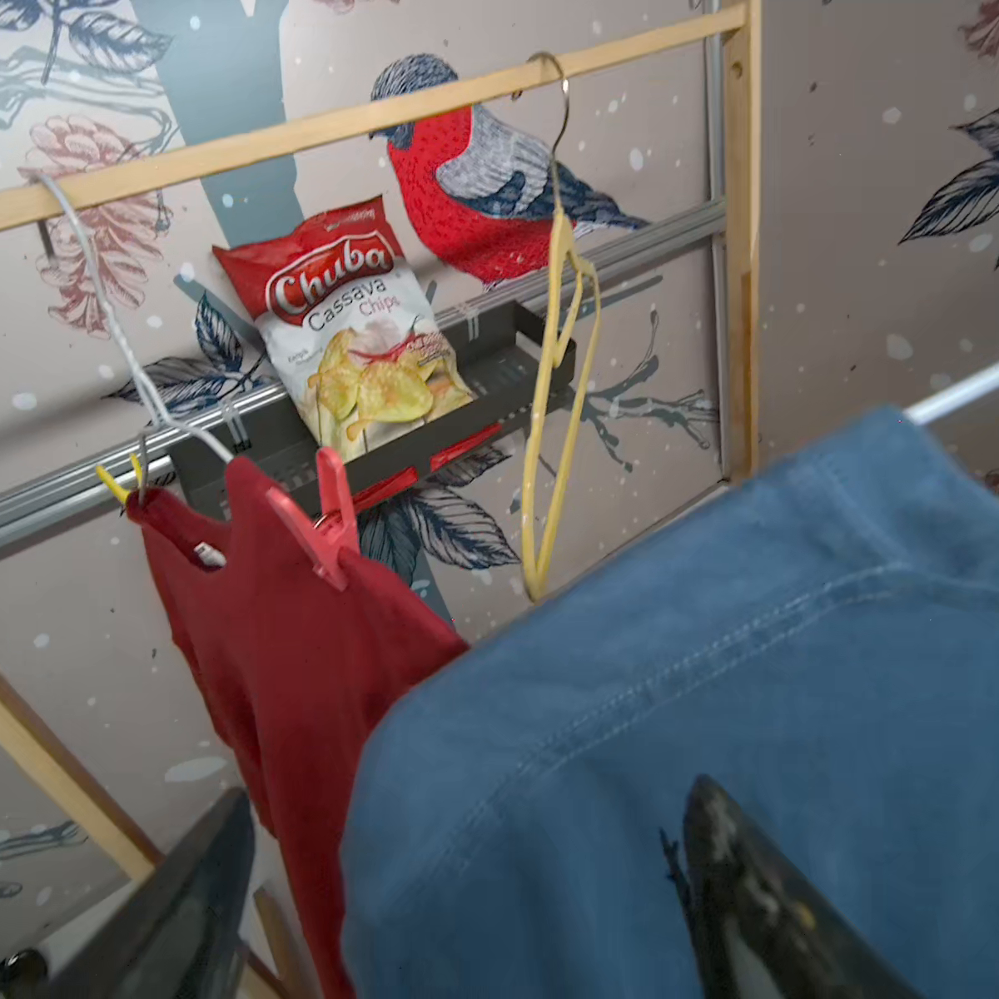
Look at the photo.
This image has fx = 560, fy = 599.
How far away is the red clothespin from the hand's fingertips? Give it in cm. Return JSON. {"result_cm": 12.4}
